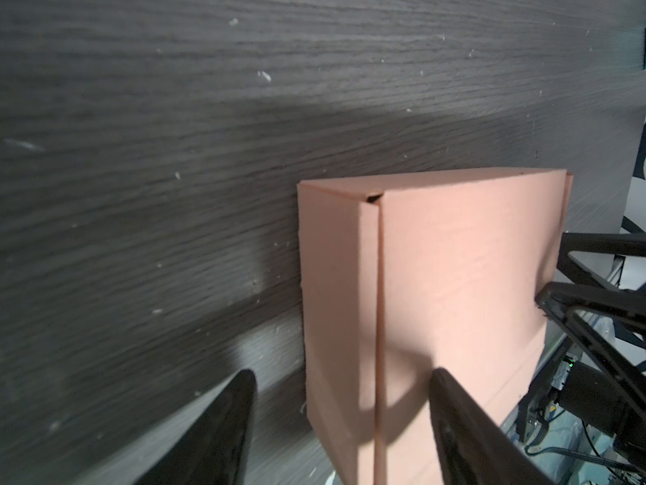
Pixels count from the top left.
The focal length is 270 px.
1. Which one is less deep in the scene, pixel (453,66) or pixel (202,167)? Format: JSON
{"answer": "pixel (202,167)"}
2. What is the depth value of pixel (524,215)? I need it in mm. Format: JSON
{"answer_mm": 119}
3. Estimate depth: pixel (313,122). I need it in mm. Format: JSON
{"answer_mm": 100}
